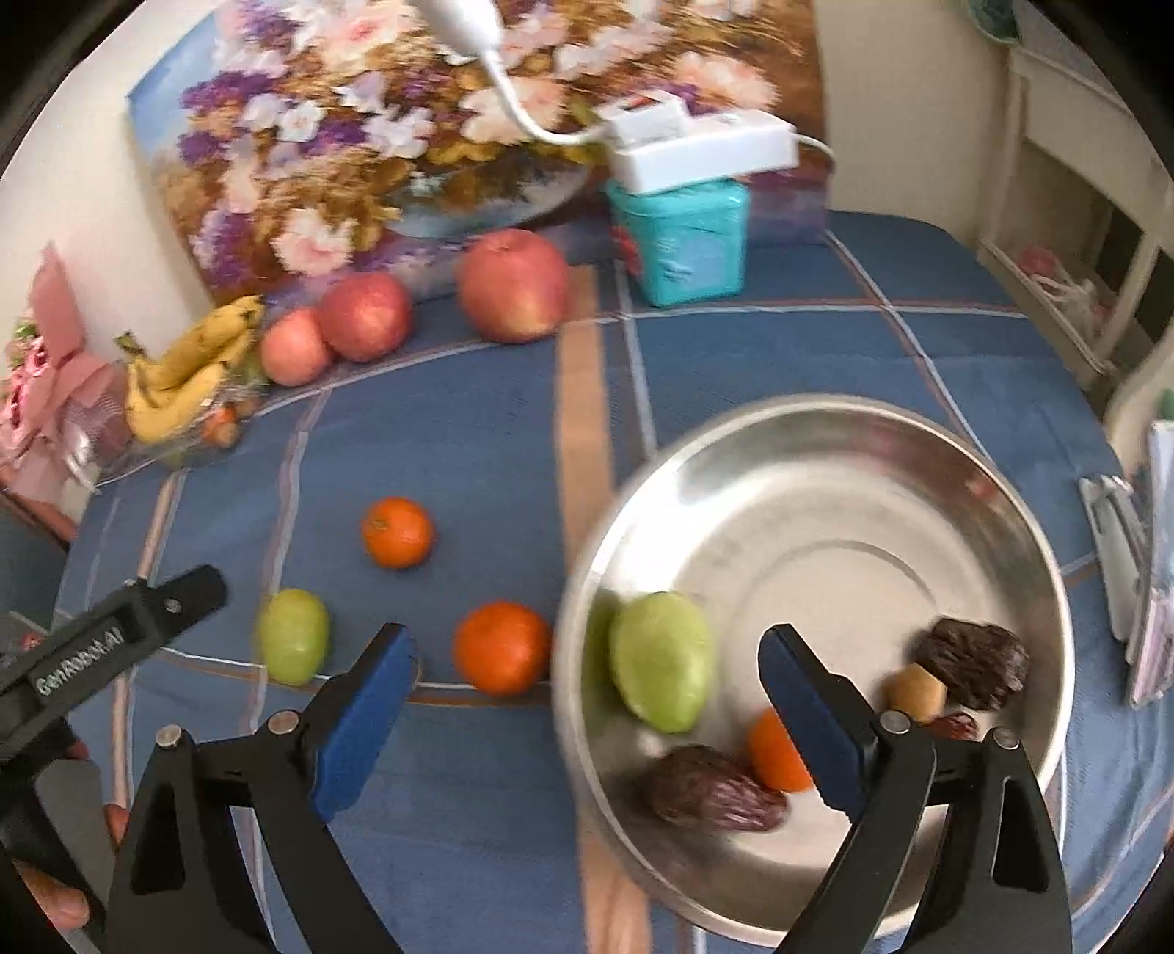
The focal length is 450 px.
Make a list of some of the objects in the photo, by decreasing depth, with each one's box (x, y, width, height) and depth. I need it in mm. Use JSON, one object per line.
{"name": "brown nut", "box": [208, 421, 33, 30], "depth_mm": 303}
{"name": "red apple", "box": [260, 307, 73, 80], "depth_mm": 301}
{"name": "red apple", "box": [318, 272, 94, 91], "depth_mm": 285}
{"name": "red apple", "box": [459, 229, 111, 114], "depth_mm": 250}
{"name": "teal plastic container", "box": [605, 179, 145, 128], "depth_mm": 243}
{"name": "white power strip", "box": [598, 92, 201, 103], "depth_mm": 193}
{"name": "silver metal bowl", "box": [553, 396, 521, 551], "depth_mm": 188}
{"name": "green jujube fruit", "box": [256, 589, 73, 98], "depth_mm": 183}
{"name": "green jujube fruit", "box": [610, 592, 105, 141], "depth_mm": 149}
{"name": "brown nut", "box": [886, 663, 61, 60], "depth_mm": 132}
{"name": "dried red date", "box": [644, 745, 144, 87], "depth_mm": 126}

